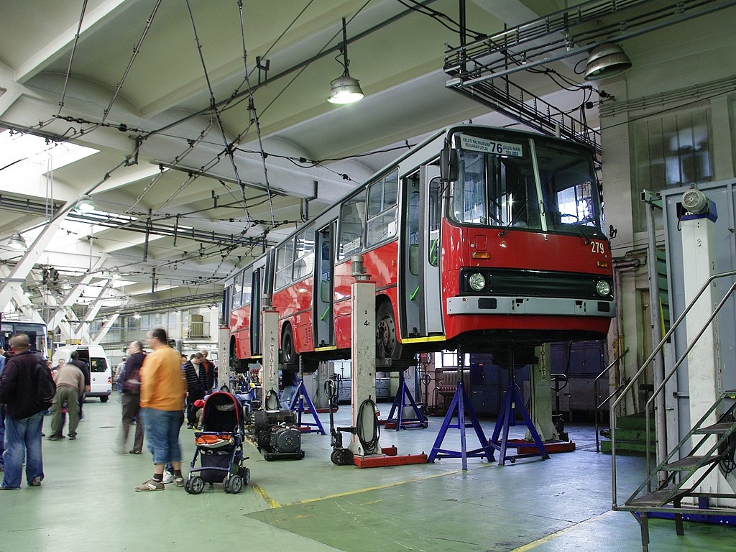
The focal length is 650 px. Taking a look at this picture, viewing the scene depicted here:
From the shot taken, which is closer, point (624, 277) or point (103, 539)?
point (103, 539)

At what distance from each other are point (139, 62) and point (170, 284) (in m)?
24.5

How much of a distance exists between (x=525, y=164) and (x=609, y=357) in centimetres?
612

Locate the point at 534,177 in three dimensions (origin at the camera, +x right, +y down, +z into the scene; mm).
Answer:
(2055, -1220, 7984)

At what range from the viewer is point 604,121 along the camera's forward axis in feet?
41.6

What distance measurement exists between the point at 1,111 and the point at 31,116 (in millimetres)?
707

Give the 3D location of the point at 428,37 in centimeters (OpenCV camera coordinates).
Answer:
(110, -435, 1176)

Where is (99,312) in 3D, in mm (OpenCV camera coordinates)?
(-18682, 2526, 45000)

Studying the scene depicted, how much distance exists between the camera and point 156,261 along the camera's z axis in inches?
1111

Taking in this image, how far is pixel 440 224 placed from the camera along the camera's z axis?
25.7ft

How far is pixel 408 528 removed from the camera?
5.40 m

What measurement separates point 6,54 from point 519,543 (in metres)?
12.1

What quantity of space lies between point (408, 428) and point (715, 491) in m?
9.55

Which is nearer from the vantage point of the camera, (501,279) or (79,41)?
(501,279)

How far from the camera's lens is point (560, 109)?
14.7 m

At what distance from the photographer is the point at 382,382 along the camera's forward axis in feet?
82.6

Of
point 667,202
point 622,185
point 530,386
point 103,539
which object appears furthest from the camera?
point 622,185

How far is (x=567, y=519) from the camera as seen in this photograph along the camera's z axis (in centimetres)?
568

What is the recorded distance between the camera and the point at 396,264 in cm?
880

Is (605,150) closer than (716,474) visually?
No

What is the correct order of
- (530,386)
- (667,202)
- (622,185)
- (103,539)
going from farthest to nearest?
1. (622,185)
2. (530,386)
3. (667,202)
4. (103,539)

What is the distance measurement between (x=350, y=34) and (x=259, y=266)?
7.30m

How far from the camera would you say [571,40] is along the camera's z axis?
9.19 m
